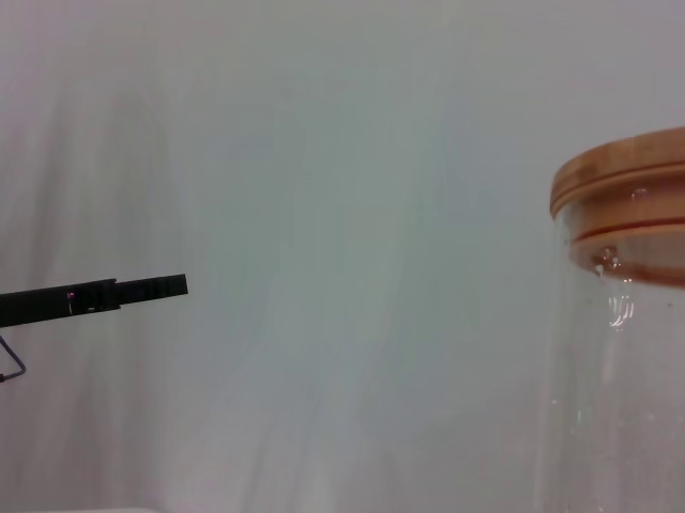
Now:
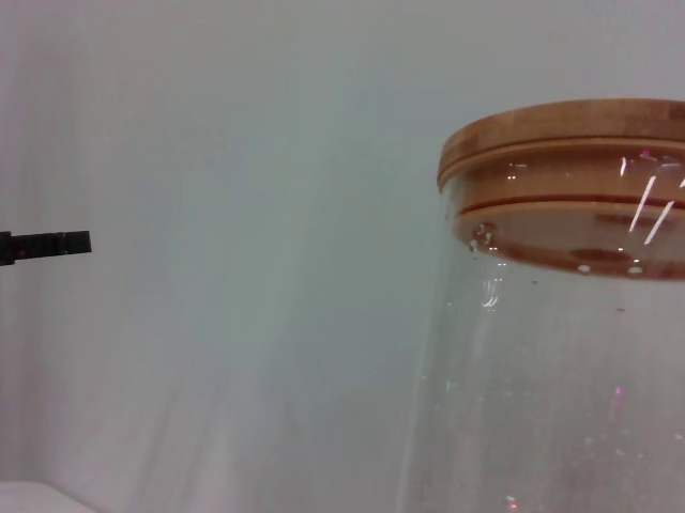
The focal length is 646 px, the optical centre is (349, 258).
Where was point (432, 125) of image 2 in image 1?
[535, 151]
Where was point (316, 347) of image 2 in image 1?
[430, 375]
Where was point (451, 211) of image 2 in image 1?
[567, 237]
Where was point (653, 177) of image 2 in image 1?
out of view
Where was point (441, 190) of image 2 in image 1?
[554, 217]
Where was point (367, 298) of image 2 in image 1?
[479, 325]
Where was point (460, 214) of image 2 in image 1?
[579, 239]
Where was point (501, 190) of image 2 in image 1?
[624, 215]
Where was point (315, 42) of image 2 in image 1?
[413, 81]
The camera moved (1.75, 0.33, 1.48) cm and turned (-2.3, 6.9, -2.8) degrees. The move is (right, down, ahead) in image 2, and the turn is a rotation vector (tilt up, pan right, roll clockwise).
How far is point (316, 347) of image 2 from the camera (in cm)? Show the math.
Same point in image 1: (430, 375)
Lens distortion: small
With the camera's turn undone = (430, 375) rotated by (2.3, -6.9, 2.8) degrees = (346, 349)
Disparity in x = 346 - 316 = 30 px
Pixels from centre = 346 - 349 = -3 px
Depth = (focal length · move right - pixels from centre · move ahead) / disparity = (646 · 1.75 - (-3) · 1.48) / 30 = (1130.5 - (-4.44)) / 30 = 1134.94 / 30 = 37.8 cm
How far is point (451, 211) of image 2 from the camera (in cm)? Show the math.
Same point in image 1: (567, 237)
Lens distortion: small
With the camera's turn undone = (567, 237) rotated by (2.3, -6.9, 2.8) degrees = (485, 221)
Disparity in x = 485 - 451 = 34 px
Pixels from centre = 485 - 349 = 136 px
Depth = (focal length · move right - pixels from centre · move ahead) / disparity = (646 · 1.75 - 136 · 1.48) / 34 = (1130.5 - 201.28) / 34 = 929.22 / 34 = 27.3 cm
